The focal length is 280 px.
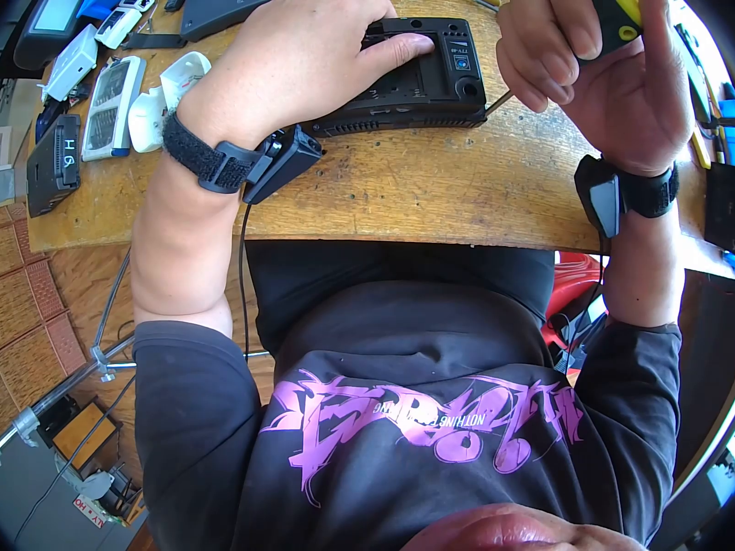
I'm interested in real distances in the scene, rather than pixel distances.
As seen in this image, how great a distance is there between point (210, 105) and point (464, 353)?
0.315 m

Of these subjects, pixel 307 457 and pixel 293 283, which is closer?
pixel 307 457

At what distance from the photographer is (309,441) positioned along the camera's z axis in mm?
225

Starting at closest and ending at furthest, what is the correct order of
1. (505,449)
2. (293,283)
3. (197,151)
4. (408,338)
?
(197,151) < (505,449) < (408,338) < (293,283)

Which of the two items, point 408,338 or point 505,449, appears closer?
point 505,449

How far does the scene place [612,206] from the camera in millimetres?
144

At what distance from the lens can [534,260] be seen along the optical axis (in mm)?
404

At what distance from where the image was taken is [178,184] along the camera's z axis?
144 mm

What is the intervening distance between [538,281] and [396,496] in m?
0.391

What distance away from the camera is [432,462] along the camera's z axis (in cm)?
19.5

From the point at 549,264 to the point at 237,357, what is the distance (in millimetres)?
496

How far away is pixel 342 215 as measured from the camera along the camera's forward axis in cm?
24.7

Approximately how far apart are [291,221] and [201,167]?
0.122 m

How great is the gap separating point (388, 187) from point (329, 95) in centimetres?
10.7

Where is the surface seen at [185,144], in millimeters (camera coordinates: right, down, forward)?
(-103, -76, 124)

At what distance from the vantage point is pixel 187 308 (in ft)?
0.768

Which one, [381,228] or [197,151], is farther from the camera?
[381,228]

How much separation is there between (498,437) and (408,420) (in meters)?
0.094

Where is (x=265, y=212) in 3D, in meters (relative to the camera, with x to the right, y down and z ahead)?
(-0.096, -0.060, 0.252)

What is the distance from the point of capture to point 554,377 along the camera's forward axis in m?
0.269

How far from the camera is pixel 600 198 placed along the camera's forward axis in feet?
0.468

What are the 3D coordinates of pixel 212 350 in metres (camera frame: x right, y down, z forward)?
(-0.154, 0.075, 0.244)

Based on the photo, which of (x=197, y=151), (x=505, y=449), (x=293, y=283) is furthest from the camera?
(x=293, y=283)
